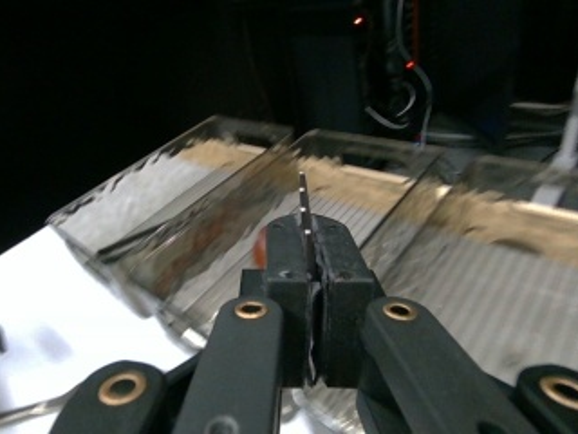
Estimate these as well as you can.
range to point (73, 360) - 352 mm
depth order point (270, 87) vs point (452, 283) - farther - point (270, 87)
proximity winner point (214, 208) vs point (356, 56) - point (214, 208)
